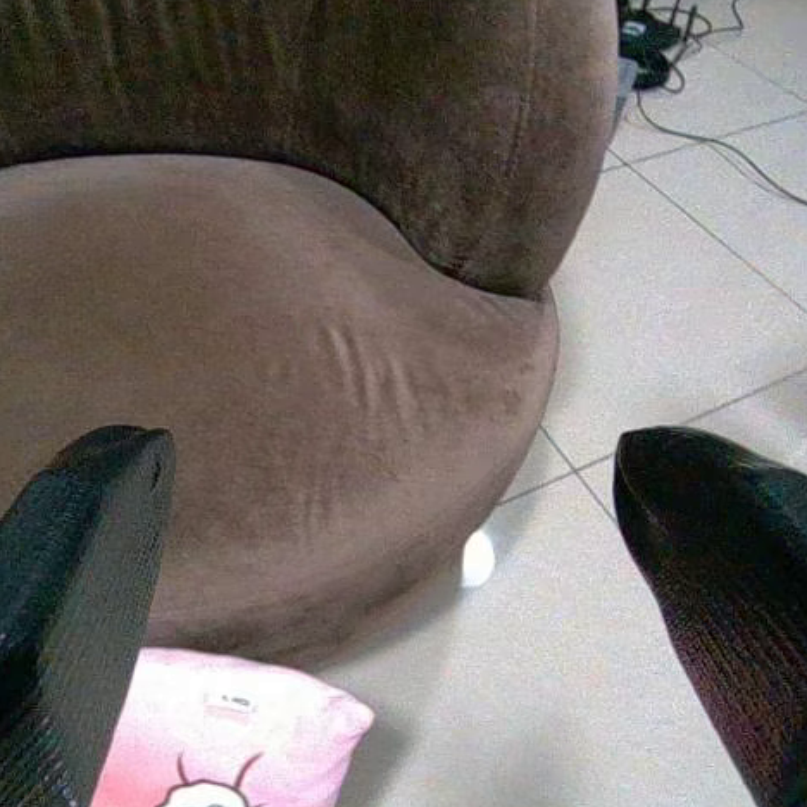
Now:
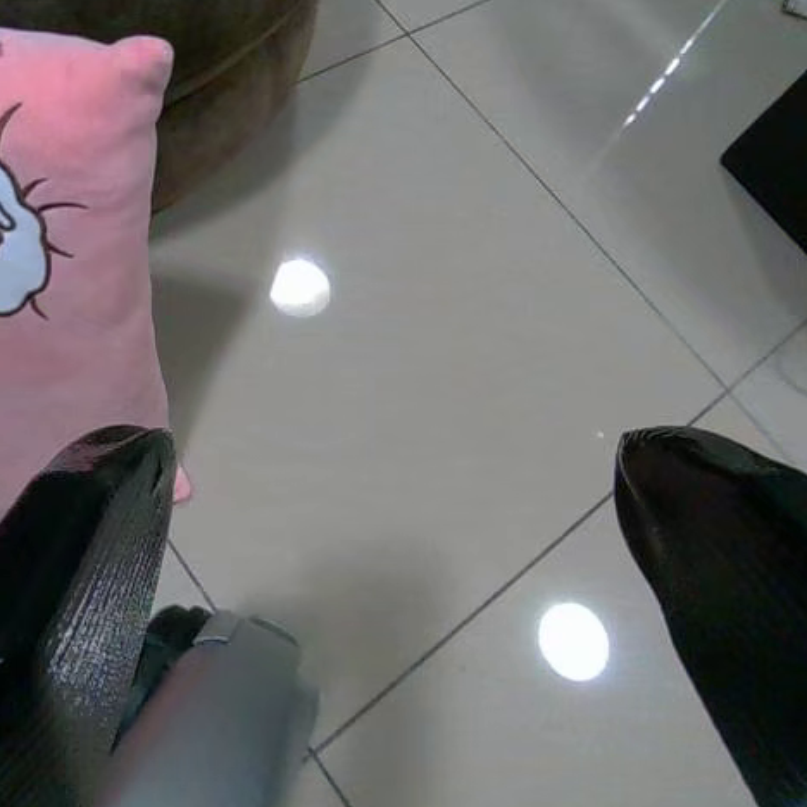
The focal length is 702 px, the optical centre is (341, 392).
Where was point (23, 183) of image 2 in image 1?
[252, 804]
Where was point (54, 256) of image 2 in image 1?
out of view
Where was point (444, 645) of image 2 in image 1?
out of view
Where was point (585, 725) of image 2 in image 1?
out of view
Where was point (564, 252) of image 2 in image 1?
hidden
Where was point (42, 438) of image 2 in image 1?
out of view
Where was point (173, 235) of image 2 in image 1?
[354, 662]
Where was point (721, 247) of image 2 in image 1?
out of view
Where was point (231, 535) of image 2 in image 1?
out of view
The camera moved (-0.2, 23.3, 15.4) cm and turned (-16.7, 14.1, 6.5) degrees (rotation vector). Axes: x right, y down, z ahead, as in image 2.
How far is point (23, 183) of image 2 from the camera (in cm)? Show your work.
In image 1: (252, 804)
Lens distortion: small
With the camera's turn undone = (252, 804) rotated by (16.7, -14.1, -6.5) degrees = (123, 593)
Parallax in y = 593 - 183 = 410 px
Pixels from centre = 593 - 392 = 201 px
Depth = (focal length × move down - pixels from centre × move ahead) / parallax = (702 × 23.3 - 201 × 15.4) / 410 = (16356.6 - 3095.4) / 410 = 13261.2 / 410 = 32.3 cm
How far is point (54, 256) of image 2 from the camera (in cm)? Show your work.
In image 1: out of view, so can't triangulate
Depth ≈ 34.0 cm
